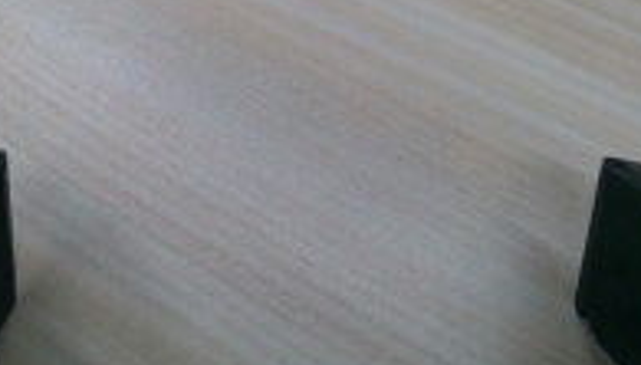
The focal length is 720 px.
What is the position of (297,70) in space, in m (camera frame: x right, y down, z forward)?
(-0.004, -0.019, 0.122)

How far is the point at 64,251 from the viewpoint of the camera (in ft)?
0.340

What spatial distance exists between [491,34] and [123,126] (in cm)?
6.6

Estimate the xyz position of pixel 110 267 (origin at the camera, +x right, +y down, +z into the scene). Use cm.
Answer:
(-3.1, 1.3, 10.4)

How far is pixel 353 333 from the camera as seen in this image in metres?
0.104

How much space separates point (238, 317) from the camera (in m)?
0.103

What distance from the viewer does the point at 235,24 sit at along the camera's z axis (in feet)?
0.408

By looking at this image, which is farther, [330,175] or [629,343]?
[330,175]

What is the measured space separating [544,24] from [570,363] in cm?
5.9

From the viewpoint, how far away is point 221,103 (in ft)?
0.385

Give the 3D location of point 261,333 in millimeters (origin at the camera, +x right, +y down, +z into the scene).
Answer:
(-9, 21, 103)

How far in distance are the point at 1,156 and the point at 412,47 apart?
7.3 centimetres

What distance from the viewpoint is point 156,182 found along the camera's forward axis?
0.110 meters

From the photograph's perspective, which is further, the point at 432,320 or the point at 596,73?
the point at 596,73

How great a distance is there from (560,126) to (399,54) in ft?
0.094

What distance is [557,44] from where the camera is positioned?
13.0cm

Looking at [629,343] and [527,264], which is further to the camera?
[527,264]

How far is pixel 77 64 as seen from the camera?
117 mm

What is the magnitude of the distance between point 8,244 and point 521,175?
7.8 cm

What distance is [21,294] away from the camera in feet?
0.330

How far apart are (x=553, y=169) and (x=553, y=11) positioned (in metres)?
0.032
